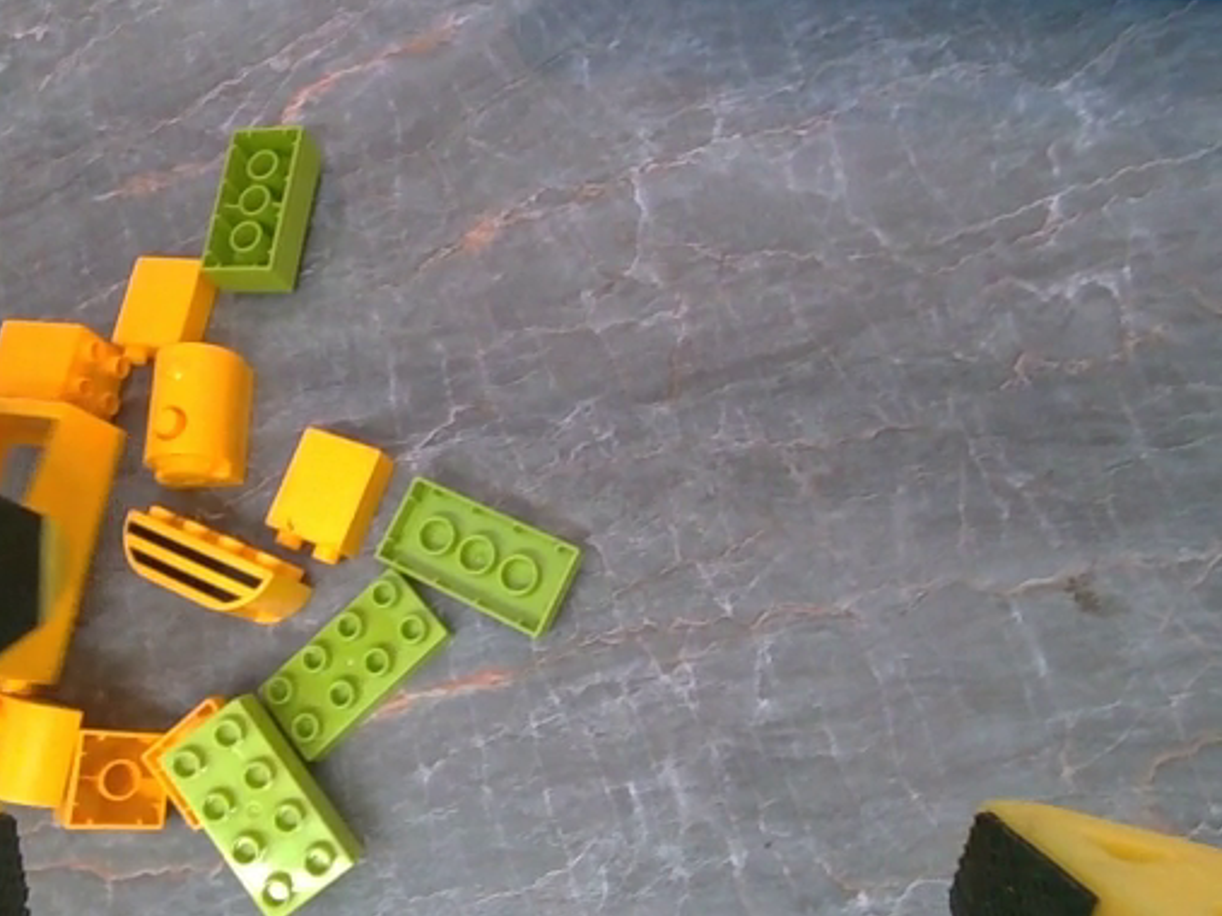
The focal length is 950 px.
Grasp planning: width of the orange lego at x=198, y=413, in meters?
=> 0.038 meters or so.
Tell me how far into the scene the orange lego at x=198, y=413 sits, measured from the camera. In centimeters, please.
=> Looks like 34.5 centimeters.
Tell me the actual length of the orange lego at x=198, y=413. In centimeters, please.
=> close to 5.4 centimeters
